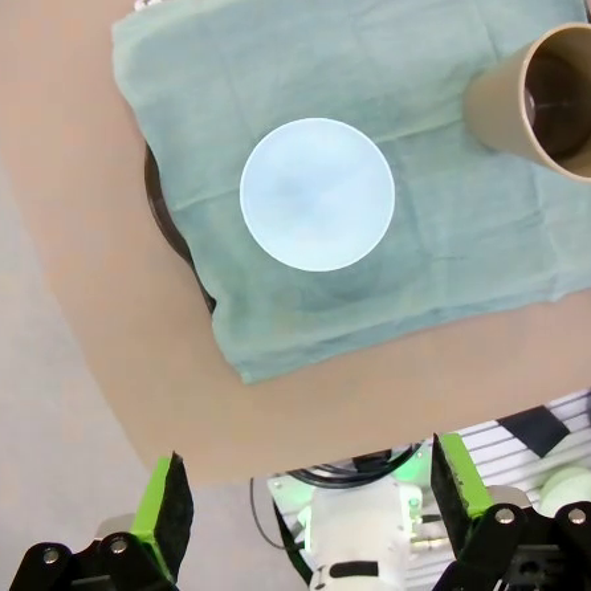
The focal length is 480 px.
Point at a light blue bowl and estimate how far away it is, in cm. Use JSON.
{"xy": [317, 190], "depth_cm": 36.5}
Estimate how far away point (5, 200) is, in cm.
115.7
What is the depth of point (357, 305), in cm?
42.0
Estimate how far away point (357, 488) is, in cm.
60.4
